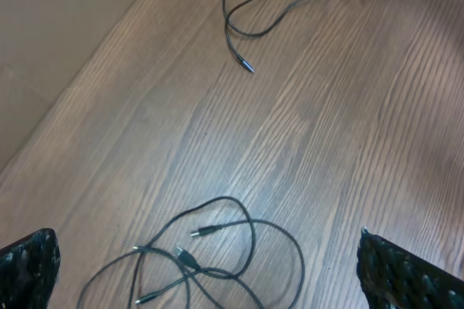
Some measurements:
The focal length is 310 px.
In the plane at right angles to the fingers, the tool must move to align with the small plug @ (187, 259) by 4 centimeters to the left and 31 centimeters down.
